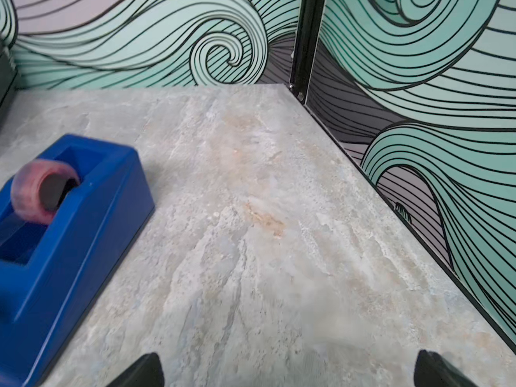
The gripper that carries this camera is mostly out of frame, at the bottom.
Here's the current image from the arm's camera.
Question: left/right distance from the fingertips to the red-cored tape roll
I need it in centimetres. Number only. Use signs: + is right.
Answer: -15.6

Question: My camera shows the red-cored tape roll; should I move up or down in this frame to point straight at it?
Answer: up

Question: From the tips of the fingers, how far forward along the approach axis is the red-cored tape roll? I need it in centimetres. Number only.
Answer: 9.9

